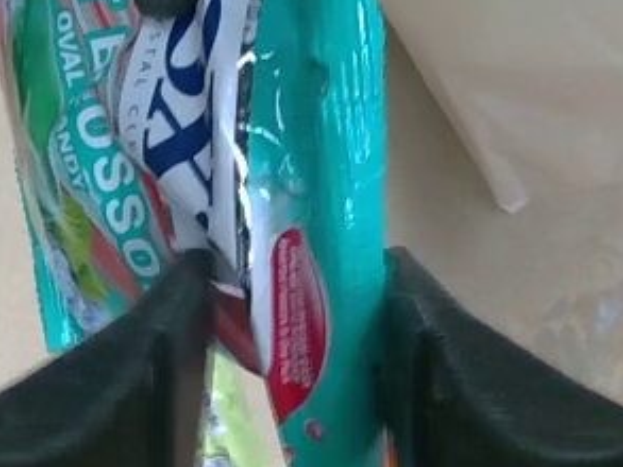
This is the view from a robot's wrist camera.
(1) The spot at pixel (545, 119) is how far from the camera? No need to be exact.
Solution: 41 centimeters
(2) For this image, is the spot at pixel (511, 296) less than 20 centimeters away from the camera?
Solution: Nope
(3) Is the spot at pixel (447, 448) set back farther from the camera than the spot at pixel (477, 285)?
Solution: Nope
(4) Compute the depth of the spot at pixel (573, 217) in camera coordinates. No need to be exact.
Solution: 50 centimeters
